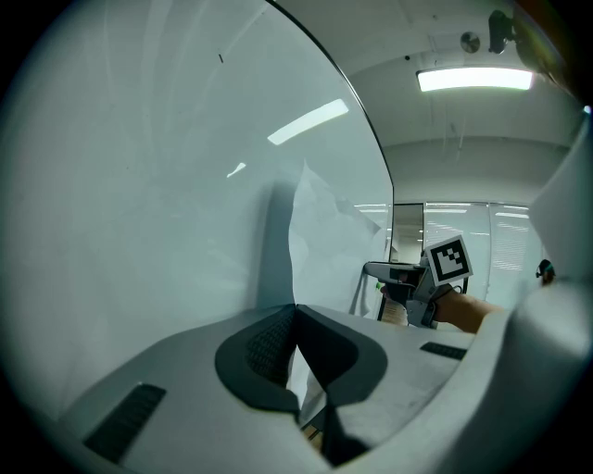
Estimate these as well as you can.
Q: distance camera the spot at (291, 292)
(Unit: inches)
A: 5.2 in.
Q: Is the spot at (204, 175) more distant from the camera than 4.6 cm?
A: Yes.
